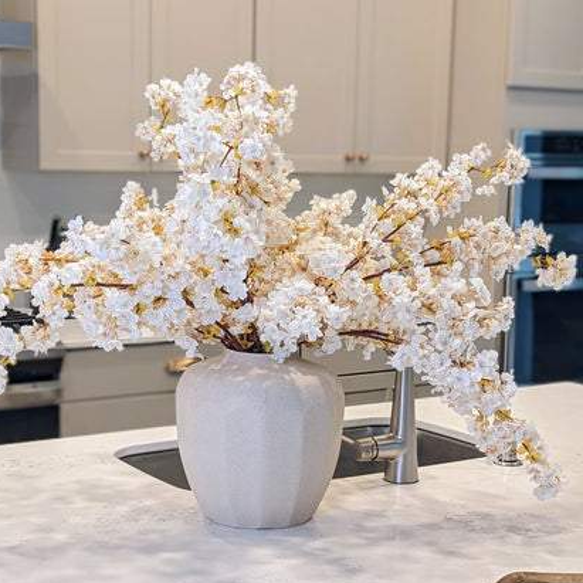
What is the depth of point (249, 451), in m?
1.585
